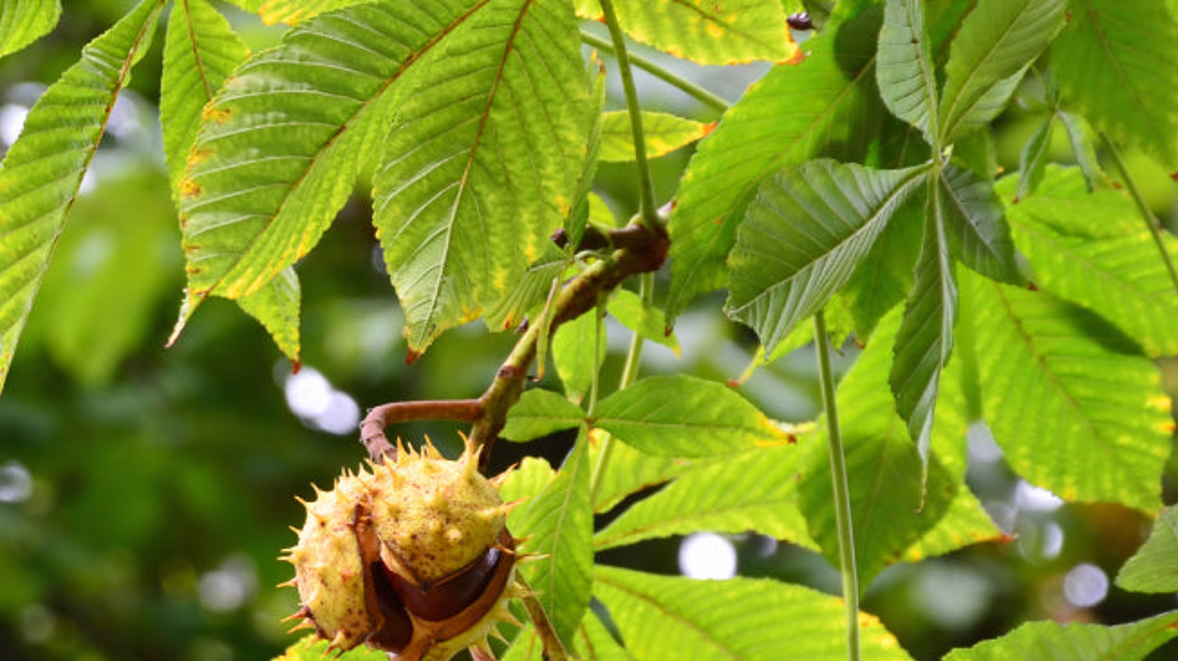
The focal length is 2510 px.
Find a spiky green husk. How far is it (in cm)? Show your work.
Location: (333, 566)
Edge pixels: (335, 649), (336, 481)
Size in the image = sqrt((336 - 335)**2 + (649 - 481)**2) = 168 px
Physical size ~ 4.5 cm
Distance = focal length * physical size / size in the image = 2510 * 4.5 / 168 = 67.2 cm
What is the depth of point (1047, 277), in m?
0.860
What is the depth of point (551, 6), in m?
0.647
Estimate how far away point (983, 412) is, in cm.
86.1
